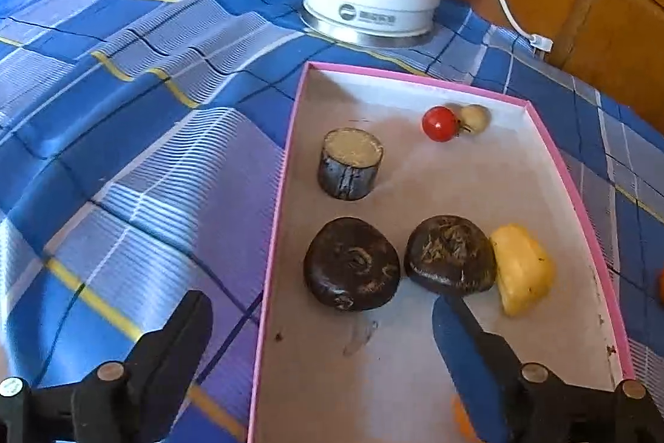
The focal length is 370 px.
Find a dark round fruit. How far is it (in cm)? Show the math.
Location: (352, 270)
Edge pixels: (310, 245), (396, 289)
Apparent size = √((396 − 310)² + (289 − 245)²) = 97 px
True size ≈ 4.4 cm
Distance from the camera = focal length × true size / apparent size = 370 × 4.4 / 97 = 16.8 cm
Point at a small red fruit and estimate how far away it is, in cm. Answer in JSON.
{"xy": [440, 124], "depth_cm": 24.6}
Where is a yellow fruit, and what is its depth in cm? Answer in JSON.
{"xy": [524, 267], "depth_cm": 16.3}
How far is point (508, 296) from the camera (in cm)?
16.6
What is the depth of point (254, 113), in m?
0.25
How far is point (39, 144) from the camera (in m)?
0.22
